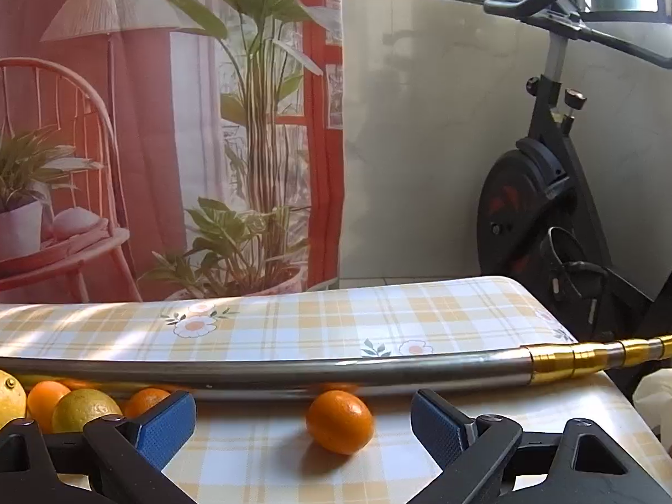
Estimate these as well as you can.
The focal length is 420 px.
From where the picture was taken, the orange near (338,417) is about 220 mm away.
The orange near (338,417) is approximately 39 mm in width.
